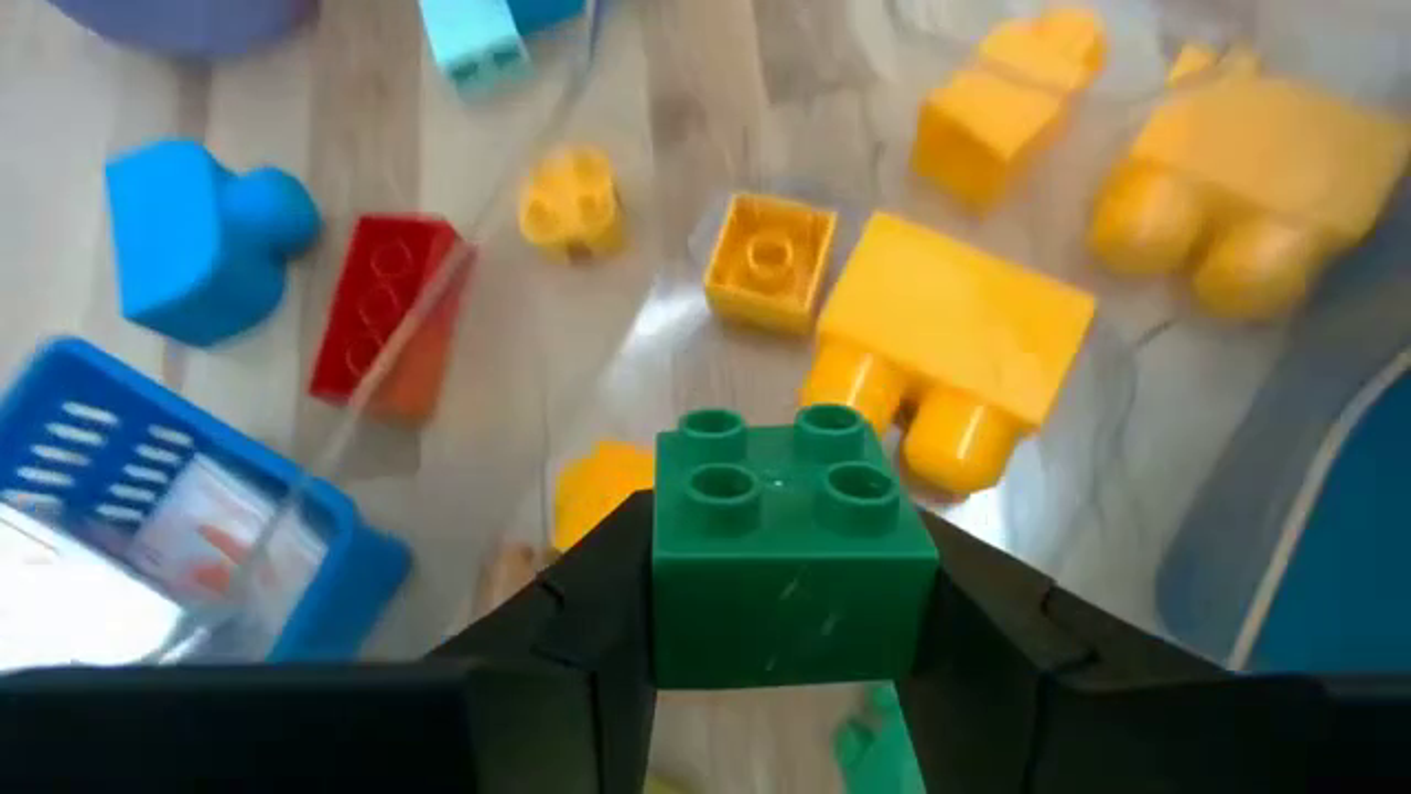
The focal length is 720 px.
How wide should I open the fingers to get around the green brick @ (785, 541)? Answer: Close to 3.3 centimetres.
